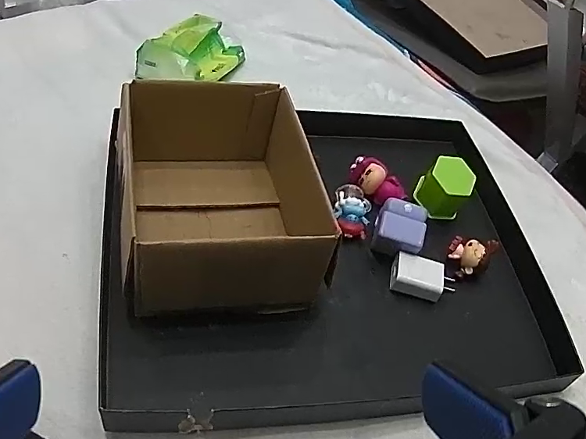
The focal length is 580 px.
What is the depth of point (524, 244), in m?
0.52
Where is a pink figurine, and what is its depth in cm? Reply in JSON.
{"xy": [369, 176], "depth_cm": 56.0}
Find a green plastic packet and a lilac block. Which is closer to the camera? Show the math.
Green plastic packet: pixel (190, 58), depth: about 66.6 cm
Lilac block: pixel (401, 227), depth: about 50.1 cm
Compare the depths: 50.1 < 66.6
Closer to the camera: lilac block
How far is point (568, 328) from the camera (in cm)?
48.7
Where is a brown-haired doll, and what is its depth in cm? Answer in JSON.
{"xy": [473, 255], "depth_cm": 50.6}
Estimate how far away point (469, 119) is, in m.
0.70
